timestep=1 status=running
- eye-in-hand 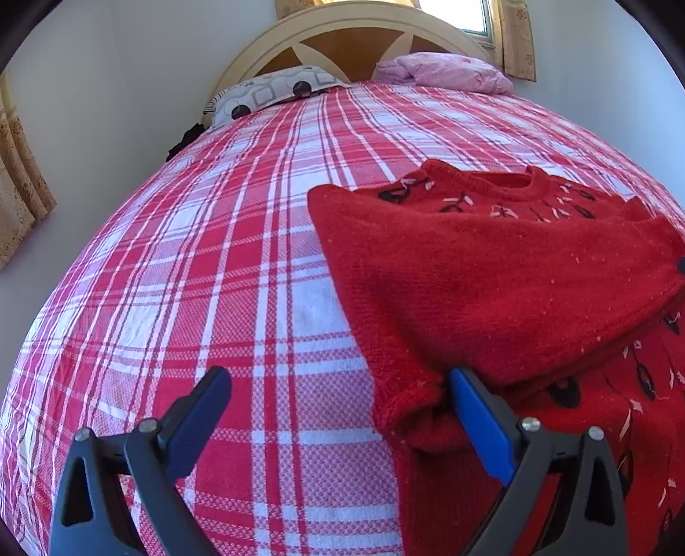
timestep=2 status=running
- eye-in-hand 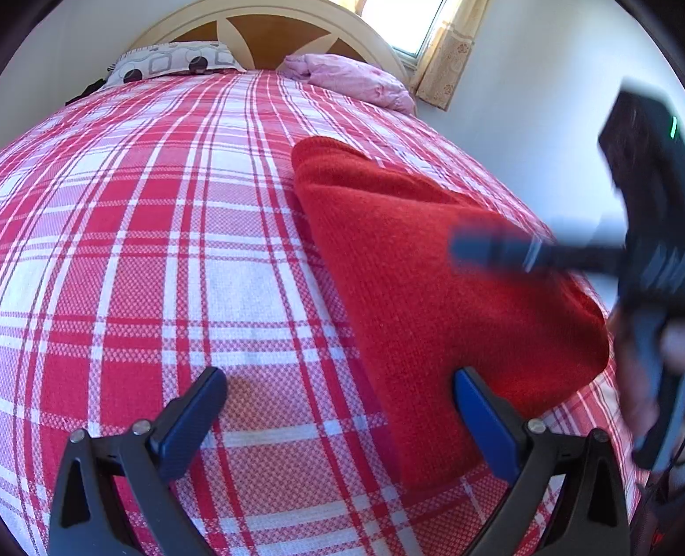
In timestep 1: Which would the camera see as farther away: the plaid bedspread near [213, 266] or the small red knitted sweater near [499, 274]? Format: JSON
{"estimate": "plaid bedspread"}

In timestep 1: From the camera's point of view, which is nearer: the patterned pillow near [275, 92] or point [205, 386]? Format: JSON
{"estimate": "point [205, 386]"}

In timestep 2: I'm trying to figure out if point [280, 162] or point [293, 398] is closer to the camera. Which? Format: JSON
{"estimate": "point [293, 398]"}

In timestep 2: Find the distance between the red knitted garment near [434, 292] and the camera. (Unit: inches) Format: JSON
{"estimate_in": 5.1}

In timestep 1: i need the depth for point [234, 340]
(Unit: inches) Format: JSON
{"estimate_in": 6.2}

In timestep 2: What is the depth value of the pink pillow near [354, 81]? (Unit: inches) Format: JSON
{"estimate_in": 35.8}

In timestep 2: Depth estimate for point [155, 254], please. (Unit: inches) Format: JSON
{"estimate_in": 5.4}

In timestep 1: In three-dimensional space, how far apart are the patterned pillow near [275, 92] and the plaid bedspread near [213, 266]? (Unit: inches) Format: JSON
{"estimate_in": 40.6}

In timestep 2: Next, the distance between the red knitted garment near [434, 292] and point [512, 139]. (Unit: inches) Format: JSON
{"estimate_in": 76.9}

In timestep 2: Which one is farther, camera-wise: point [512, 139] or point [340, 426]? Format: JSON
{"estimate": "point [512, 139]"}

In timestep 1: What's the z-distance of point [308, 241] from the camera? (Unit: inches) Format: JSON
{"estimate_in": 8.3}

